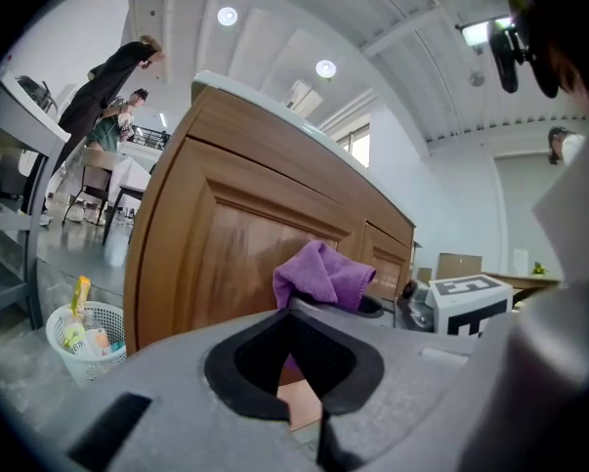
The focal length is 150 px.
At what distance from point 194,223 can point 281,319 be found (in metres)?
0.110

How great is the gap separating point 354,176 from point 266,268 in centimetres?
19.8

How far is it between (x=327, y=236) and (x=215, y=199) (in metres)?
0.146

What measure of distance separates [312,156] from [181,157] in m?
0.150

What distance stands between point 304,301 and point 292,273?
1.26 inches

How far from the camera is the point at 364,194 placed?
0.794 feet

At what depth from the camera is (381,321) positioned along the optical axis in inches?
4.27

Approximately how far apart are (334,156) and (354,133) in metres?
5.396

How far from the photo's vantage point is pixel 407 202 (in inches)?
84.89

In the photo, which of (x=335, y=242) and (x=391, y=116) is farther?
(x=391, y=116)

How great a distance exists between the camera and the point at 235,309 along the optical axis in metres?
0.141

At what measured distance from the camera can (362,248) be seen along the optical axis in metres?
0.241

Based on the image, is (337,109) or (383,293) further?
(337,109)

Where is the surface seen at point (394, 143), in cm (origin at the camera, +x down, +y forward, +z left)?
(-197.1, 251.0, -212.5)

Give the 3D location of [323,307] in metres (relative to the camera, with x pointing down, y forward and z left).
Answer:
(0.064, 0.124, -0.027)

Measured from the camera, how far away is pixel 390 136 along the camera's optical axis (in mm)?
2599

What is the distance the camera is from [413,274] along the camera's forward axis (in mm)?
1845

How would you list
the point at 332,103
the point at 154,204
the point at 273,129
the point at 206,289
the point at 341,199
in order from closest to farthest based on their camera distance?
the point at 154,204 → the point at 206,289 → the point at 273,129 → the point at 341,199 → the point at 332,103

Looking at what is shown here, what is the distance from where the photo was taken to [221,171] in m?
0.126

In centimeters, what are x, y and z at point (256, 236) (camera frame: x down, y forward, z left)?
(0.1, 15.3, 4.0)

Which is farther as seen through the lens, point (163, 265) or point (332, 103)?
point (332, 103)

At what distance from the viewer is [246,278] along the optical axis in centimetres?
14.8

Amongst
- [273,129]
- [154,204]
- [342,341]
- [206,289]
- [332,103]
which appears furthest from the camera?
[332,103]
